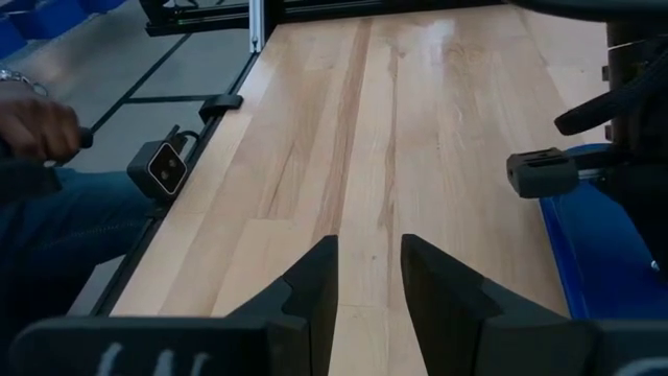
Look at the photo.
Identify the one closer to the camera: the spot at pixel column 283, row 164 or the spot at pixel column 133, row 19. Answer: The spot at pixel column 283, row 164
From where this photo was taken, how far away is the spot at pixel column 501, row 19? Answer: Roughly 20.0 in
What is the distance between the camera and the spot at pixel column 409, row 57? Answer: Roughly 18.6 in
